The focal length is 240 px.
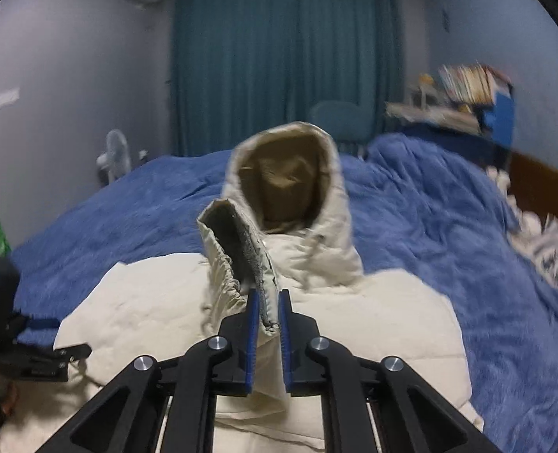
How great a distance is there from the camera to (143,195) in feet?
2.362

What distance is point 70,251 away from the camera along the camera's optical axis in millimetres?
407

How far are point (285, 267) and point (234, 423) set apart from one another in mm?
240

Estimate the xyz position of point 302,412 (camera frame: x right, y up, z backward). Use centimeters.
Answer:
(2.5, -17.8, -18.0)

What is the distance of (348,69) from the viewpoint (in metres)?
1.784

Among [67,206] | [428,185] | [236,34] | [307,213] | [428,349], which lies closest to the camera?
[428,349]

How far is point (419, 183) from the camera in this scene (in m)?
0.683

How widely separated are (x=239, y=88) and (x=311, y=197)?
2034mm

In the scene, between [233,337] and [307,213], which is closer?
[233,337]

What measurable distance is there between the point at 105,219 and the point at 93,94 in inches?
61.20

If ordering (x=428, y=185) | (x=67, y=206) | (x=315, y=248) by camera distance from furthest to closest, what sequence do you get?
(x=67, y=206)
(x=428, y=185)
(x=315, y=248)

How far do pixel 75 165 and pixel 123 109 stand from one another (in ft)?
2.376

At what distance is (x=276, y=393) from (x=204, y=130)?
98.18 inches

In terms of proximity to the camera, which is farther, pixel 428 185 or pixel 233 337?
pixel 428 185

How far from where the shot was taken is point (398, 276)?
1.180 feet

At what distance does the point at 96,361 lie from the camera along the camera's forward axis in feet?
0.607

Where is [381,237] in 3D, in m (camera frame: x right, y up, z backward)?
(0.226, -0.022, -0.498)

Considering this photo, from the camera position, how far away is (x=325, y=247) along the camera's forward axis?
354 mm

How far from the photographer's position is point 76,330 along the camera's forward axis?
216mm

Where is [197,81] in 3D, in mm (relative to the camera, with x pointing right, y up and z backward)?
(-793, 1470, -1994)

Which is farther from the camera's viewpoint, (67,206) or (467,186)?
(67,206)

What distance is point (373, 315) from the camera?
285 millimetres

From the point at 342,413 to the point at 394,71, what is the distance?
8.196 ft
